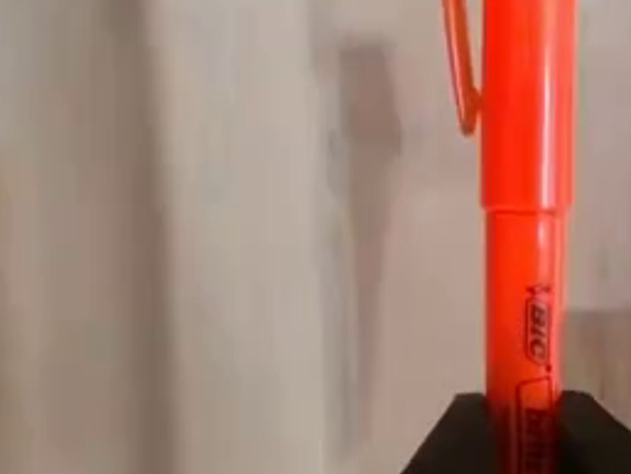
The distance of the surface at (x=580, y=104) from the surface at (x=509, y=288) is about 3 inches.
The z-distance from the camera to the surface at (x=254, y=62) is 7 inches.
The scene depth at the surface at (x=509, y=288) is 4 inches.
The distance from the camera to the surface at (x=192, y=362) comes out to 7 inches.
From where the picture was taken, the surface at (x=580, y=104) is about 6 inches away.
